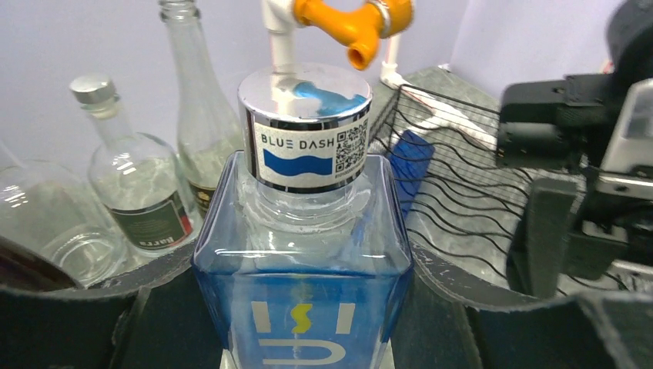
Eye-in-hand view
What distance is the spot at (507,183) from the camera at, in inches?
22.2 inches.
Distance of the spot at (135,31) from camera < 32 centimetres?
No.
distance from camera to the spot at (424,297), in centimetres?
8.2 centimetres.
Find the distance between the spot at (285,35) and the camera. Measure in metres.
0.329 metres.
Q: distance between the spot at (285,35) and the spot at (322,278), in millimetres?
303 millimetres.
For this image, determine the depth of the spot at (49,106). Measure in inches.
17.6 inches.
